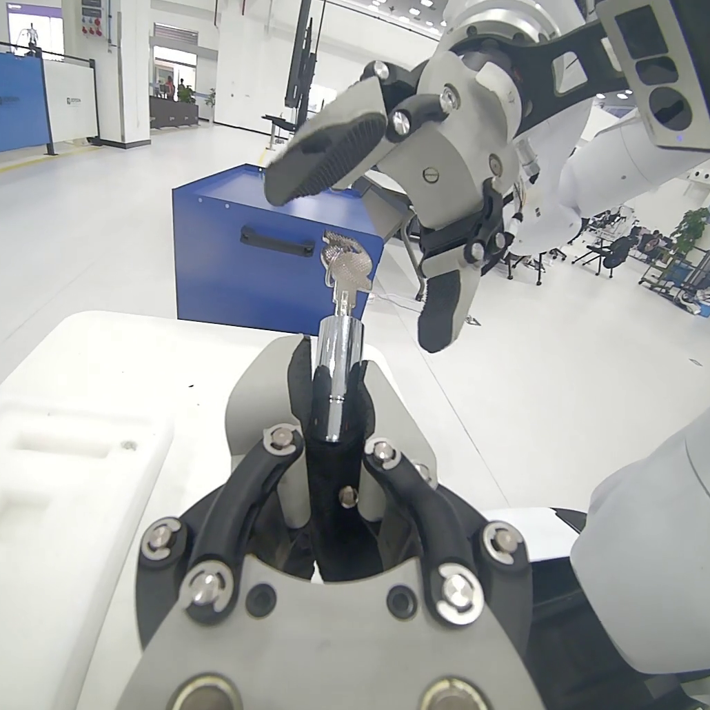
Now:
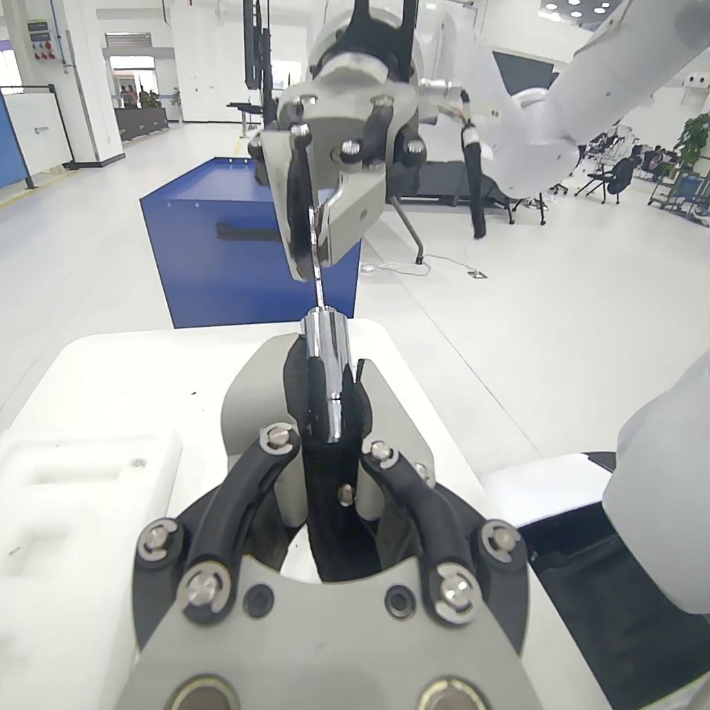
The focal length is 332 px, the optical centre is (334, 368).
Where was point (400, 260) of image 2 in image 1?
[401, 294]
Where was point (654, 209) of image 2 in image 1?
[644, 288]
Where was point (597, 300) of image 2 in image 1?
[580, 365]
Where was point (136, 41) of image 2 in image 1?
[182, 36]
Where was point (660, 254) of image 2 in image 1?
[643, 331]
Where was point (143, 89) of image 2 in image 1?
[181, 83]
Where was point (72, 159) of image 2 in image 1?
[98, 135]
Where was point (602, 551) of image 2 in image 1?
[557, 606]
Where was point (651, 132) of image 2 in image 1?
[651, 217]
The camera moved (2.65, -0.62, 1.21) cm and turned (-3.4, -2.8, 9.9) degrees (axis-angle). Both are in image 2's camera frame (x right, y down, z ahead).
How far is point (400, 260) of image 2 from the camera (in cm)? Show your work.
In image 1: (401, 294)
Lens distortion: small
Corrected for the turn = (401, 294) rotated by (3.4, 2.8, -9.9) degrees = (403, 260)
Disparity in x = 403 - 400 = 3 px, too small to triangulate
Estimated depth: about 258.0 cm
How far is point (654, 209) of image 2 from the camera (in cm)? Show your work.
In image 1: (644, 288)
Lens distortion: too large to triangulate
Estimated depth: about 498.1 cm
